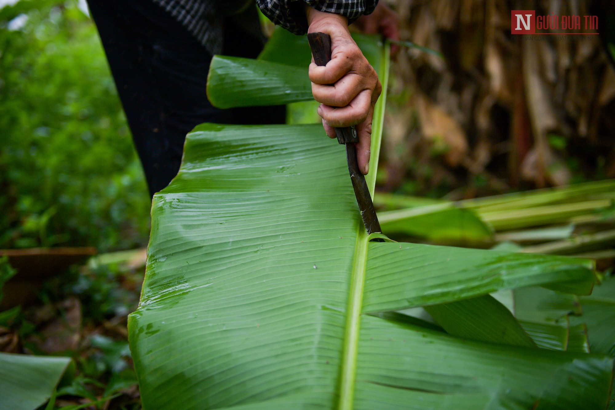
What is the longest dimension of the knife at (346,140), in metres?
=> 0.230
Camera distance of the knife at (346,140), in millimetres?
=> 494
